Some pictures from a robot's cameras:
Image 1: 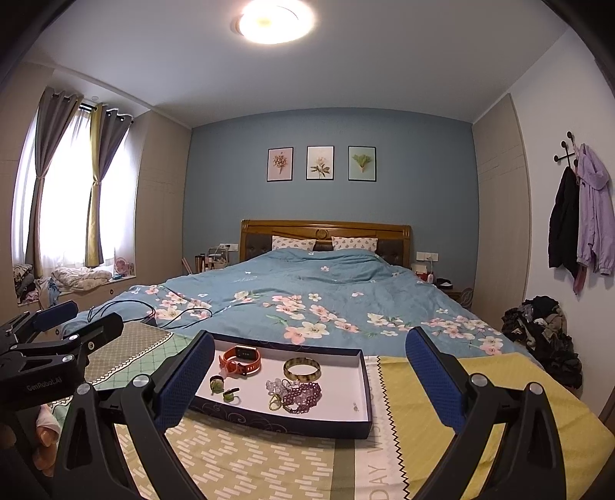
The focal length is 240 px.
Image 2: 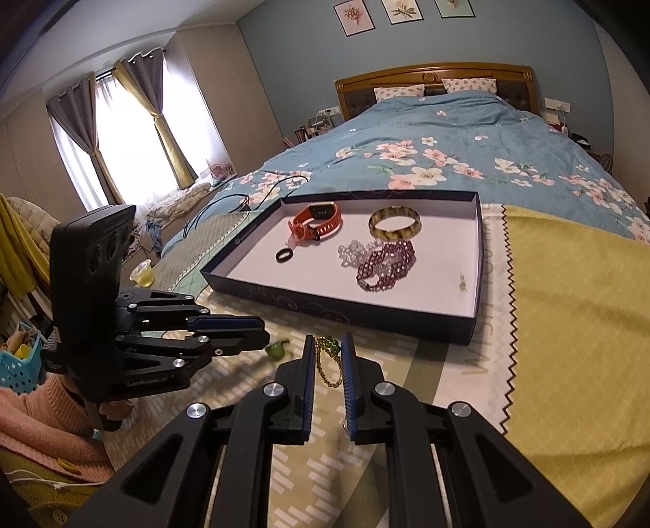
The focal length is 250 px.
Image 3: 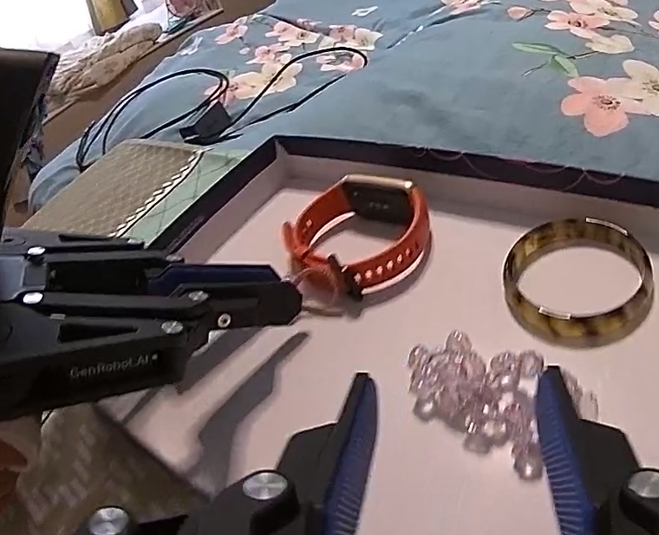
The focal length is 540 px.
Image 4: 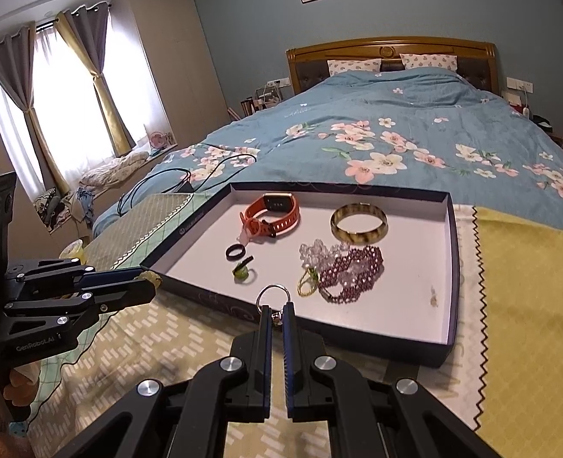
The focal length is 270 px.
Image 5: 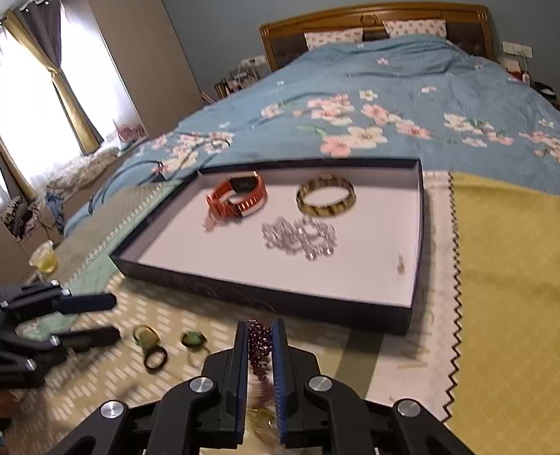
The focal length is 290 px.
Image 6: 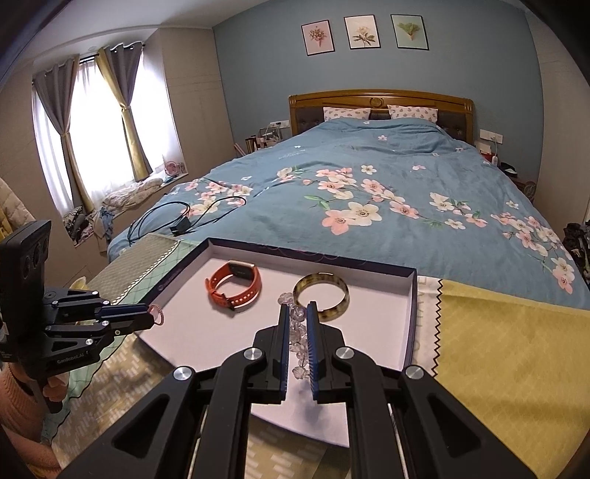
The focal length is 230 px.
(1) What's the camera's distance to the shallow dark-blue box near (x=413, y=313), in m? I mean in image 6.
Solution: 0.18 meters.
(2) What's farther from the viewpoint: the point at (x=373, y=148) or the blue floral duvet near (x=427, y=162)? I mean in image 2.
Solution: The point at (x=373, y=148).
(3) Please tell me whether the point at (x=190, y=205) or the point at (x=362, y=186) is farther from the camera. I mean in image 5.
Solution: The point at (x=190, y=205).
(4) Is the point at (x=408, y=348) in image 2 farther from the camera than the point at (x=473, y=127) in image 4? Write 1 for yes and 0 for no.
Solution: 0
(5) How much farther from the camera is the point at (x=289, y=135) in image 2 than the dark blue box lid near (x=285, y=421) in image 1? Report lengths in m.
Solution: 2.41 meters.
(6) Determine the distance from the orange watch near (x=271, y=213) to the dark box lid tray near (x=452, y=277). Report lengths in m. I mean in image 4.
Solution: 0.23 meters.
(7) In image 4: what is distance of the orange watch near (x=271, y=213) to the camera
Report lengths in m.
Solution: 0.34 meters.
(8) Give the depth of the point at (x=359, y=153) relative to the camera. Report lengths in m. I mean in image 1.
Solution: 2.31 meters.
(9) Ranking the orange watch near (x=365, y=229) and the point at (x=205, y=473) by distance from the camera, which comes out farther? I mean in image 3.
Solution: The orange watch near (x=365, y=229).
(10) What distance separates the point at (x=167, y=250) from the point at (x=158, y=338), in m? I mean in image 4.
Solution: 0.11 meters.
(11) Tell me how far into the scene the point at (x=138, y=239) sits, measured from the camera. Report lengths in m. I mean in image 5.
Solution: 0.32 meters.
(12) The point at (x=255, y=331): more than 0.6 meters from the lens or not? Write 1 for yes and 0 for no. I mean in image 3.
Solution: 0
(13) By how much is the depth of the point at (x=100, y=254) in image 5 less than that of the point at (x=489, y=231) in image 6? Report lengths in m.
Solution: 0.08 meters.
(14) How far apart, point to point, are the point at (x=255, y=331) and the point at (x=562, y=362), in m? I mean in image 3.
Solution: 0.14 meters.
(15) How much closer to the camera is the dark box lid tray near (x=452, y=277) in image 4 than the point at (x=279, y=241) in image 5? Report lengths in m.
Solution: 0.09 meters.
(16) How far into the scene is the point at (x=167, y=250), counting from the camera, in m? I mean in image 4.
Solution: 0.29 meters.
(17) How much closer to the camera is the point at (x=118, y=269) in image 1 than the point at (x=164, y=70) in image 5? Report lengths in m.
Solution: 0.39 meters.
